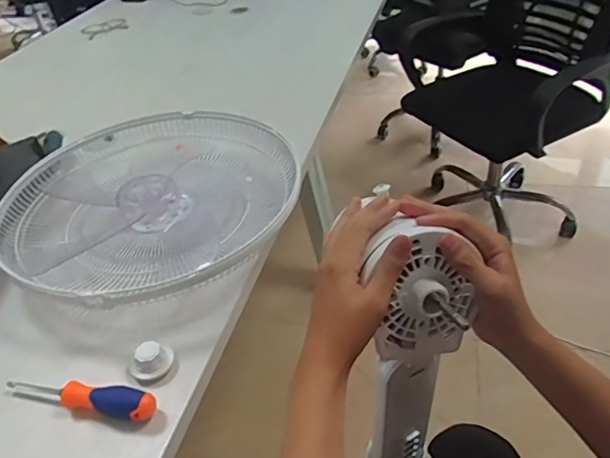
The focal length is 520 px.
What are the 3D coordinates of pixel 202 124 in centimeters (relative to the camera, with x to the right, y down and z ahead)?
(-18.9, -19.1, 96.3)

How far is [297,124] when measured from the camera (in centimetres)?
204.5

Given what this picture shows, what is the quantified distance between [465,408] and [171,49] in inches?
56.46

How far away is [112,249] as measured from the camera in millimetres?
767

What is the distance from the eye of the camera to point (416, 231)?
44.1 centimetres

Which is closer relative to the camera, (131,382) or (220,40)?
(131,382)

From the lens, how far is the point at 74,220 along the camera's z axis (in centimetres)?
77.5

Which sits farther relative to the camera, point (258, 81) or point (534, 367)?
point (258, 81)

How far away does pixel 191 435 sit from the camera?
1.350 meters

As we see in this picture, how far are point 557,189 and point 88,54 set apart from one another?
1.872 metres

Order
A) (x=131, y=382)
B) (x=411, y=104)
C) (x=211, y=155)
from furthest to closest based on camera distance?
1. (x=411, y=104)
2. (x=211, y=155)
3. (x=131, y=382)

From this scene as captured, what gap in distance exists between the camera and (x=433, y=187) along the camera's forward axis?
7.241 ft

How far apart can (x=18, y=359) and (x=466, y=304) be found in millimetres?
548

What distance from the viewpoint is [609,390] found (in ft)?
1.447

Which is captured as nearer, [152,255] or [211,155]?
[152,255]

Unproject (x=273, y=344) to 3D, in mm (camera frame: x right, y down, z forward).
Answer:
(-96, 350, 1586)

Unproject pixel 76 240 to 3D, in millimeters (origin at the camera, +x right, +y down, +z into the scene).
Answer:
(-336, 17, 775)

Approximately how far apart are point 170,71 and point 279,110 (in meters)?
0.445

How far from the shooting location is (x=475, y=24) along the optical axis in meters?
1.792

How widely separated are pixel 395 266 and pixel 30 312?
1.785 feet

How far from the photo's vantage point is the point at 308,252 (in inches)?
72.33

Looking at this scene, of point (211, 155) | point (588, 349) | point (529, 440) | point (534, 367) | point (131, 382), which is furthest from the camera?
point (588, 349)

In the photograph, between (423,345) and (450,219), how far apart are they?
0.121 meters
